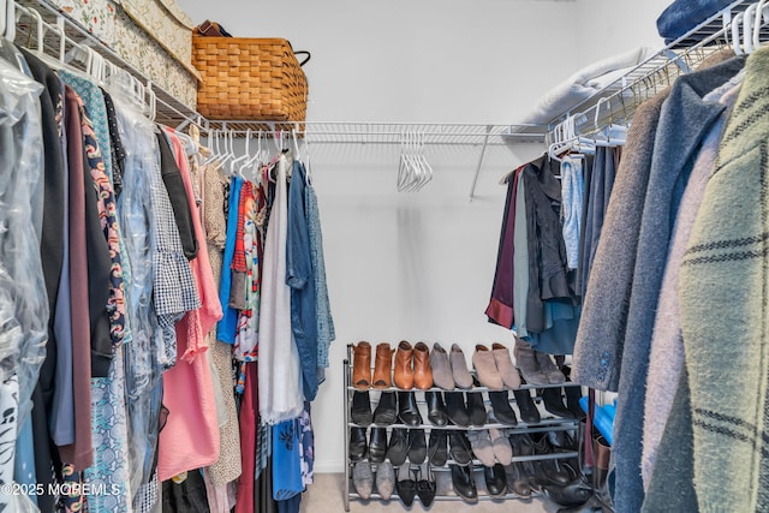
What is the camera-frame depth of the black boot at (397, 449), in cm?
161.0
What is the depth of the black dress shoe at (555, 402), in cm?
161.8
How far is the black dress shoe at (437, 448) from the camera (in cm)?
161.8
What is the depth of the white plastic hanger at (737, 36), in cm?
59.3
